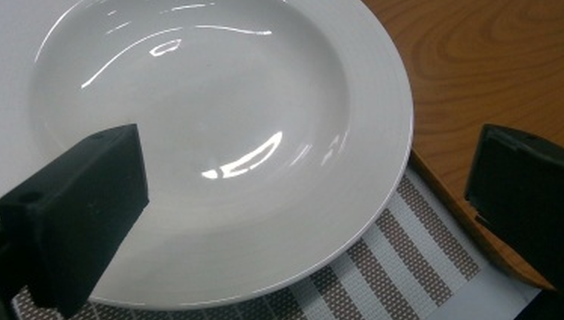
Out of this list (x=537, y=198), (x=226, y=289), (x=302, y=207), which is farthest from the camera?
(x=302, y=207)

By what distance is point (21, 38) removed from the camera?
0.163 metres

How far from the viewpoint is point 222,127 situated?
0.178 meters

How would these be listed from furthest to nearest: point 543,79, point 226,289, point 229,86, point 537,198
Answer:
point 543,79
point 229,86
point 226,289
point 537,198

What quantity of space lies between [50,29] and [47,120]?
5.0cm

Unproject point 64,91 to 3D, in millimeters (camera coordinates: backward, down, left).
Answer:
(-169, -35, 112)

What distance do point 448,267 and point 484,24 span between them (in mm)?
194

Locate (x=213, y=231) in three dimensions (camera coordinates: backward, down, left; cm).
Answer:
(-13.8, 3.0, 2.9)

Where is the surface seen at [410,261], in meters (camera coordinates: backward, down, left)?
(-0.164, 0.052, -0.065)

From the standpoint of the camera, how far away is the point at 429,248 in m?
0.169

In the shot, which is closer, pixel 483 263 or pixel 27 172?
pixel 27 172

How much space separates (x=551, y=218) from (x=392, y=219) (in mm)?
109

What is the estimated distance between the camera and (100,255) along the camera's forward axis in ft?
0.226

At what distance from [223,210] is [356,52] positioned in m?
0.114

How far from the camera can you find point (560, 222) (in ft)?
0.212

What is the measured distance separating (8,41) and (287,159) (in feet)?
0.485

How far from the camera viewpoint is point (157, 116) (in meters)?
0.175

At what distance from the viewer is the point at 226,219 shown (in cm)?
14.8

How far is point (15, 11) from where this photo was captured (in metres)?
0.167

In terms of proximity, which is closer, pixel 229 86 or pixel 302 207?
pixel 302 207

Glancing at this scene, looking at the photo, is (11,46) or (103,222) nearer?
(103,222)

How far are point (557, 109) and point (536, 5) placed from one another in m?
0.107

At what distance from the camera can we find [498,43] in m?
0.243
